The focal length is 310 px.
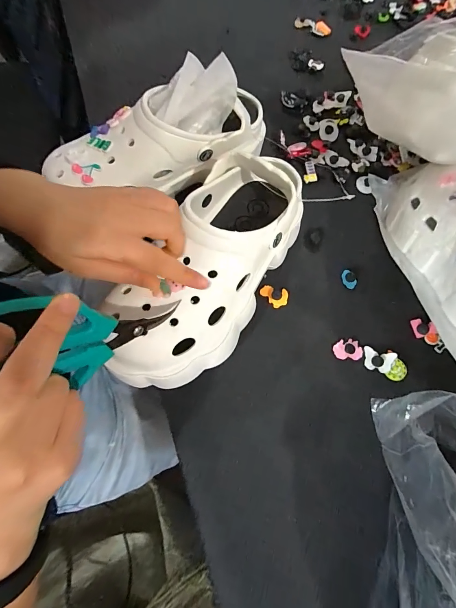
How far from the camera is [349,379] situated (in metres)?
0.324

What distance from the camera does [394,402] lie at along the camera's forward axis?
0.789 ft

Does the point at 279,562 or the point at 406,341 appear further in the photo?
the point at 406,341

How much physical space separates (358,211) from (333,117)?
0.165 metres

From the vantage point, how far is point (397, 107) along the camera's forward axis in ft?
0.916

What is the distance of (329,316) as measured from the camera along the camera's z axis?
0.350 metres

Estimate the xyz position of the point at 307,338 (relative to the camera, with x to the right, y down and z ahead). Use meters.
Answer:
(0.089, 0.038, 0.343)

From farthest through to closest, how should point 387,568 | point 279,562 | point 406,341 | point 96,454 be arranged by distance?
point 96,454, point 406,341, point 279,562, point 387,568

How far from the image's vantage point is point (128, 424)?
0.482m

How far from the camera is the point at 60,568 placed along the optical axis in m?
0.551

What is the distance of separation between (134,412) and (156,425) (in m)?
0.040

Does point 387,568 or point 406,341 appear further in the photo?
point 406,341

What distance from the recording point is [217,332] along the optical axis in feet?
0.957

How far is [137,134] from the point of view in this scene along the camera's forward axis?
0.310 meters

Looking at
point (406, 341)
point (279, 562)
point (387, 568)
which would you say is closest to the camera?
point (387, 568)

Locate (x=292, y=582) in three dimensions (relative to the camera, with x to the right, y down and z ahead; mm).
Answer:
(57, 244, 278)

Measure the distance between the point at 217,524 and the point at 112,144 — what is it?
1.259ft

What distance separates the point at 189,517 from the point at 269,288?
47.5 cm

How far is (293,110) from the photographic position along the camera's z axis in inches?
17.37

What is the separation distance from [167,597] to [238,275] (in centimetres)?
52.7

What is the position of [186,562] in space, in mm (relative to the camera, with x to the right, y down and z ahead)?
(-66, 420, 521)

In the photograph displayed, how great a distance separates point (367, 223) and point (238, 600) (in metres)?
0.401
